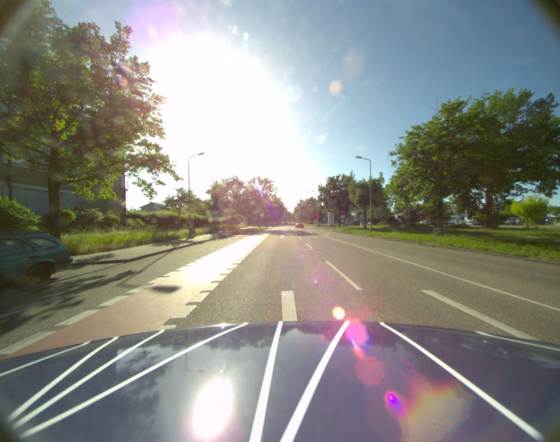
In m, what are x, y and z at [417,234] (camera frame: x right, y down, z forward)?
(12.68, 1.08, 18.29)

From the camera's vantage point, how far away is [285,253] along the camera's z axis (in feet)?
33.4

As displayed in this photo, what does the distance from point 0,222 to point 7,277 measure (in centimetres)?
923

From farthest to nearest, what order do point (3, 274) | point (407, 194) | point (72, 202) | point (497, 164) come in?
point (72, 202)
point (407, 194)
point (497, 164)
point (3, 274)

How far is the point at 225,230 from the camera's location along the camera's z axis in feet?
109

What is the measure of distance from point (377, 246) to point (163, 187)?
15.2m

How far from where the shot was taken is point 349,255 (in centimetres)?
930

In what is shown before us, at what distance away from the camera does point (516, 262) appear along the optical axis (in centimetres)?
825

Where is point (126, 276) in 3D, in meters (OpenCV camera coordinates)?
(-5.23, 1.80, 6.64)

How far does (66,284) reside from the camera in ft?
19.6

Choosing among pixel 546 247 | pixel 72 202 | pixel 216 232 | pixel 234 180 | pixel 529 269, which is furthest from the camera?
pixel 234 180

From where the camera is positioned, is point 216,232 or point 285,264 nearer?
point 285,264

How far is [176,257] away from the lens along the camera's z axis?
10038 millimetres

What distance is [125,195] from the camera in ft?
83.1

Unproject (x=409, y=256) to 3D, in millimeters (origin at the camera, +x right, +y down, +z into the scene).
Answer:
(6112, 1591, 9355)

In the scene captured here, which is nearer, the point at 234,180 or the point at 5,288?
the point at 5,288

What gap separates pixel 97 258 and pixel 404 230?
92.2 feet

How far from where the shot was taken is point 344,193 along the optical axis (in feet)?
117

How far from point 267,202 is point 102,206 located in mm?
26464

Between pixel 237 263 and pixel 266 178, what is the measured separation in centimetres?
3439

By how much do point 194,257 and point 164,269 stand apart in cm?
251

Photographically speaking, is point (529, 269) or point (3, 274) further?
point (529, 269)

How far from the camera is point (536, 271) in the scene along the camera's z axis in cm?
682
